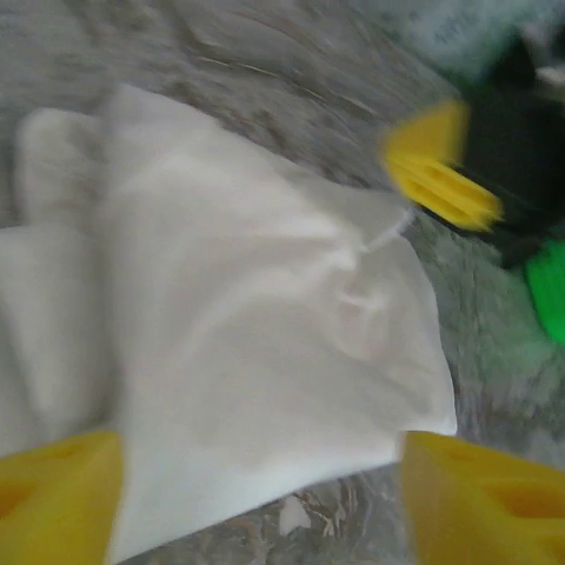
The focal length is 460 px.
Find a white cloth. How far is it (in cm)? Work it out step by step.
Location: (260, 311)
Edges: (144, 92), (282, 495)
Apparent size = √((282 - 144)² + (495 - 92)²) = 426 px
Physical size ≈ 18.1 cm
Depth = focal length · physical size / apparent size = 460 · 18.1 / 426 = 19.5 cm
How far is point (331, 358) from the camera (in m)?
0.23
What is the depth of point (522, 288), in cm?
51.5
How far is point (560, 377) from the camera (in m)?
0.52
